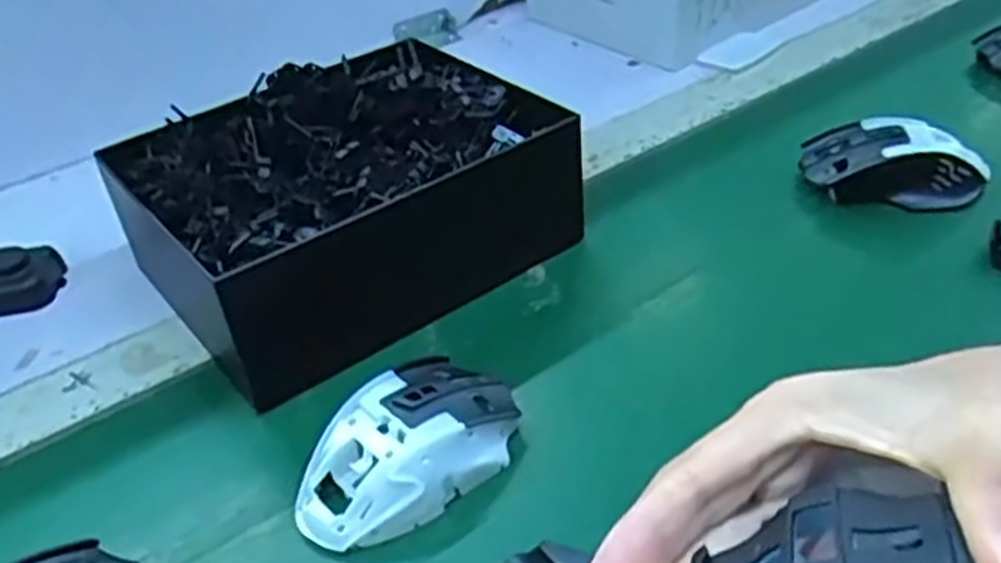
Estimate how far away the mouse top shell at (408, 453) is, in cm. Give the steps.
Edge pixels: (297, 529), (501, 381)
True size ≈ 11.9 cm
Size in pixels = √((501 - 297)² + (529 - 381)²) = 252 px
Focal length ≈ 900 px
Depth = focal length × true size / size in pixels = 900 × 11.9 / 252 = 42.5 cm
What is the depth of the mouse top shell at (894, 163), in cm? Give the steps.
Edge pixels: (800, 151), (991, 173)
True size ≈ 12.4 cm
Size in pixels = √((991 - 800)² + (173 - 151)²) = 192 px
Depth = focal length × true size / size in pixels = 900 × 12.4 / 192 = 58.1 cm
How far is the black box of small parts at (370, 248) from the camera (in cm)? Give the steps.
Edge pixels: (178, 312), (578, 114)
True size ≈ 27.4 cm
Size in pixels = √((578 - 178)² + (312 - 114)²) = 446 px
Depth = focal length × true size / size in pixels = 900 × 27.4 / 446 = 55.3 cm
